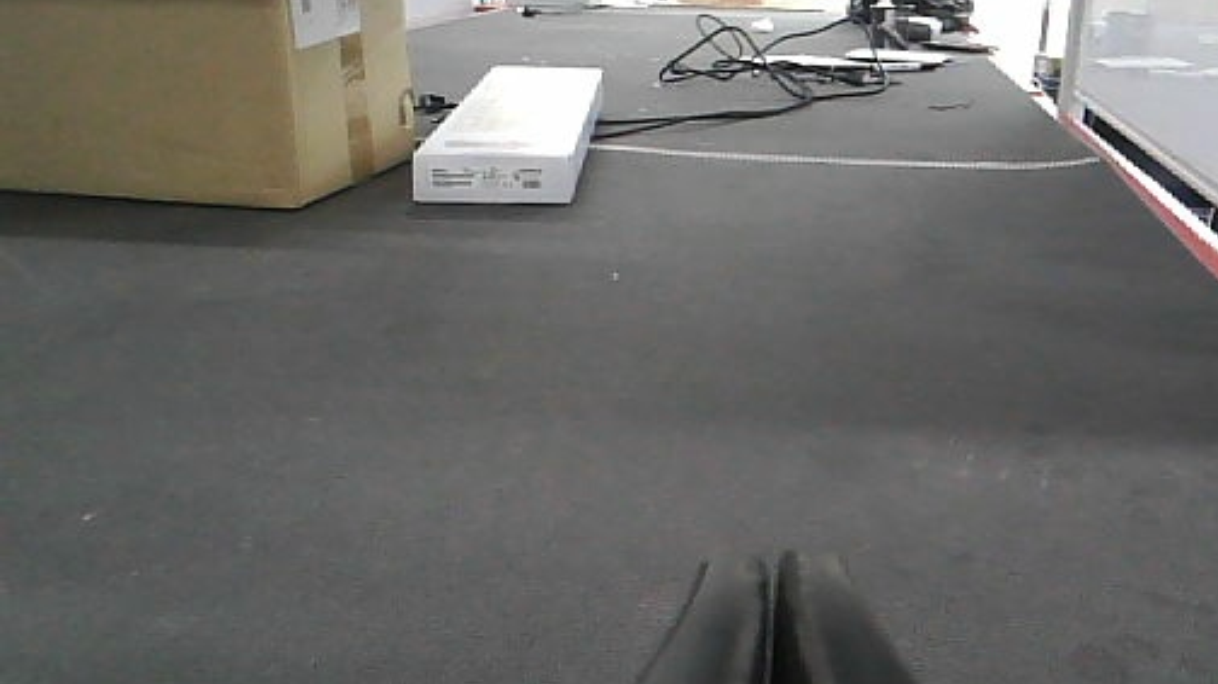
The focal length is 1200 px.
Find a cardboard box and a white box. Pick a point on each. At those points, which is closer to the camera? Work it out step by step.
Cardboard box: pixel (201, 54), depth ≈ 97.1 cm
White box: pixel (513, 146), depth ≈ 107.7 cm
Depths: 97.1 < 107.7
Closer: cardboard box
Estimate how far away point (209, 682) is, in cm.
41.0
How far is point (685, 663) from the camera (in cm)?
9.4
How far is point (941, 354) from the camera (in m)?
0.74
